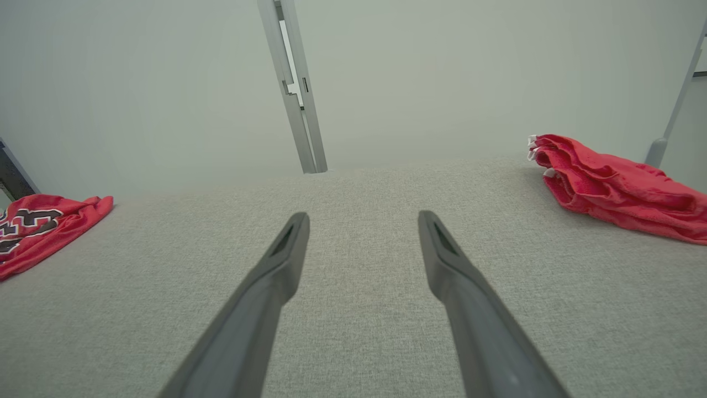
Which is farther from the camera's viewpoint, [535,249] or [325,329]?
[535,249]

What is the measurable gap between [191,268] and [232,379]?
0.954ft

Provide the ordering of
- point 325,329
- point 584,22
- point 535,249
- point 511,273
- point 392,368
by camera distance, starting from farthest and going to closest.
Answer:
point 584,22 → point 535,249 → point 511,273 → point 325,329 → point 392,368

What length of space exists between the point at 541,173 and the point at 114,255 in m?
0.585

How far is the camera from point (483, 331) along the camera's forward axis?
0.063 metres

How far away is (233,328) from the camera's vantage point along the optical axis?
6.2cm

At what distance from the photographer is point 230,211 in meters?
0.398

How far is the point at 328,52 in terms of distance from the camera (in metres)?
0.658

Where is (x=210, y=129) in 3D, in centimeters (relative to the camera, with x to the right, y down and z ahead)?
(-40.6, -19.4, 77.2)

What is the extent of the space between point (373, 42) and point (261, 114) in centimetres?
34.5

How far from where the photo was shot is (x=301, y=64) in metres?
0.677

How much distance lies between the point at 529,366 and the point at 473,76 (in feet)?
2.434

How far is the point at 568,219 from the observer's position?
0.288 metres

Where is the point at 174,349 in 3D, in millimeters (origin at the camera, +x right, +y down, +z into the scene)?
(-147, 125, 219)

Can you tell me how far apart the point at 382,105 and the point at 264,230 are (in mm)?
504

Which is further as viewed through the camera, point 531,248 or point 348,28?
point 348,28

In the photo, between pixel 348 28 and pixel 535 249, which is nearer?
pixel 535 249

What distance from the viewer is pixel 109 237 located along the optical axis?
0.386m

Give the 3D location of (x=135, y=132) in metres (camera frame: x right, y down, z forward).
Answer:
(-0.642, -0.193, 0.789)

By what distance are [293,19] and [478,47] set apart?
440 mm

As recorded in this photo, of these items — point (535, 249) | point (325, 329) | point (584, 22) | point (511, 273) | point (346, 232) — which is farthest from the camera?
point (584, 22)

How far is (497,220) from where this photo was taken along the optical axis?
0.299 metres

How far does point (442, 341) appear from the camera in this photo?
19.4 cm
